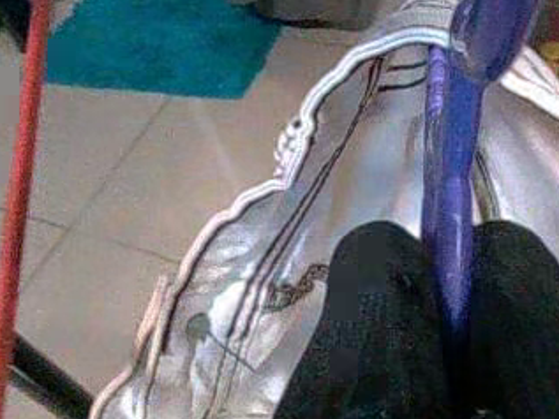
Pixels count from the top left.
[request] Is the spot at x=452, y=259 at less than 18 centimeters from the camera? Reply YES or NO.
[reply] YES.
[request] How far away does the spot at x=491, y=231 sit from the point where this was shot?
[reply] 8.4 centimeters.
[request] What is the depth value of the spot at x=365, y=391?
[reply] 6.1 centimeters.
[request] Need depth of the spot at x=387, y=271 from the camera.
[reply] 7.6 centimeters.
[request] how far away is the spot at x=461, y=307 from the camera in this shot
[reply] 7.6 centimeters.
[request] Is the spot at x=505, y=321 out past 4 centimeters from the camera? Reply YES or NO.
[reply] YES.
